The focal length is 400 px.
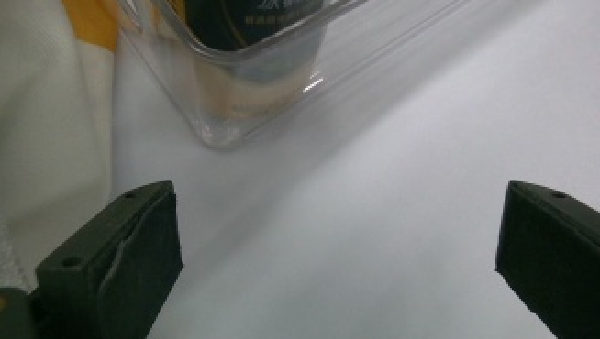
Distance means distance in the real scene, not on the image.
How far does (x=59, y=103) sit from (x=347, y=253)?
11.4 cm

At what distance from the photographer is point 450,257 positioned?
169 mm

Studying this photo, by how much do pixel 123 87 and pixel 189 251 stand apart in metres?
0.069

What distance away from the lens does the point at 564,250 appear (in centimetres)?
7.5

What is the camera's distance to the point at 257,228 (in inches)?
6.07

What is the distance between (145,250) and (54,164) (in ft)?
0.216

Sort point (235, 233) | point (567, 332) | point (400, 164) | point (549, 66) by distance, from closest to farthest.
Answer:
point (567, 332)
point (235, 233)
point (400, 164)
point (549, 66)

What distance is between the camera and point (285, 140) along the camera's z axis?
164 mm

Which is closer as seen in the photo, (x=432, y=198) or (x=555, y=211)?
(x=555, y=211)

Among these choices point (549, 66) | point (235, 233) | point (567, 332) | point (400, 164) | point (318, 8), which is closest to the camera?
point (567, 332)

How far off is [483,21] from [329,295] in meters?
0.154

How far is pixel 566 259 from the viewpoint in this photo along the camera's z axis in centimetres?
7.4

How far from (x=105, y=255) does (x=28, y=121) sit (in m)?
0.076

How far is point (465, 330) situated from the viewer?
164 millimetres

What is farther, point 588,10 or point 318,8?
point 588,10

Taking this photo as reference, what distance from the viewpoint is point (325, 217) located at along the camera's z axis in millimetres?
161

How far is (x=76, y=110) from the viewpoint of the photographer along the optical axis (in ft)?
0.404

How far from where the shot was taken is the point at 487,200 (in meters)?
0.179

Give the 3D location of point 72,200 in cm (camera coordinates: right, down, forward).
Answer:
(-7.4, 1.0, 12.9)

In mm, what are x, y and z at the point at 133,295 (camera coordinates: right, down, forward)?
(-31, 24, 74)

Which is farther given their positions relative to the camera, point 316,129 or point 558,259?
point 316,129

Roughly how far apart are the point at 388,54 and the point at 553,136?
0.092 m

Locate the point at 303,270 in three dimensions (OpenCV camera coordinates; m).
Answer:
(0.001, 0.039, 0.155)
